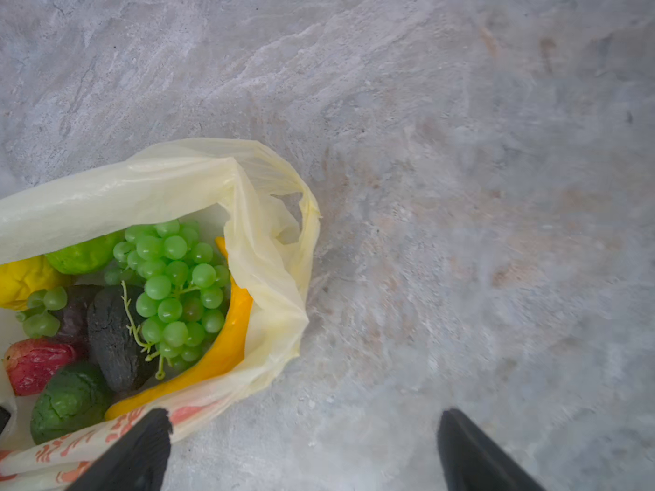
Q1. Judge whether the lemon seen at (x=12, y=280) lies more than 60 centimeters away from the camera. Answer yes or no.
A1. no

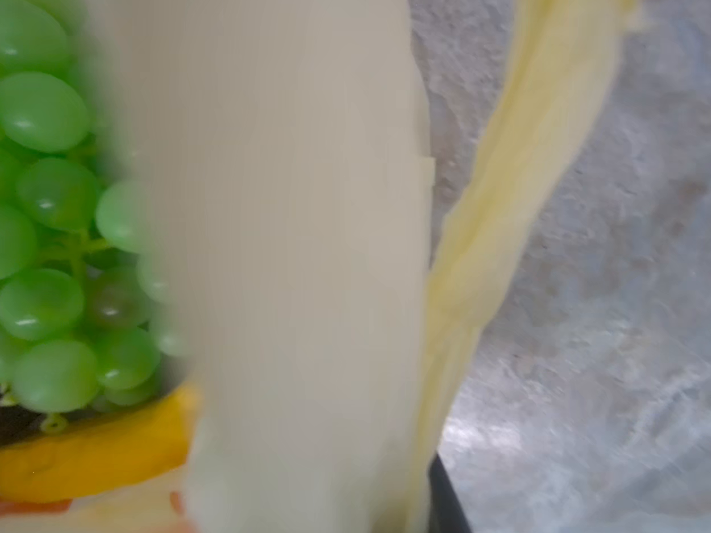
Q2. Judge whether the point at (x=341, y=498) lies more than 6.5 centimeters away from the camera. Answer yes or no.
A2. yes

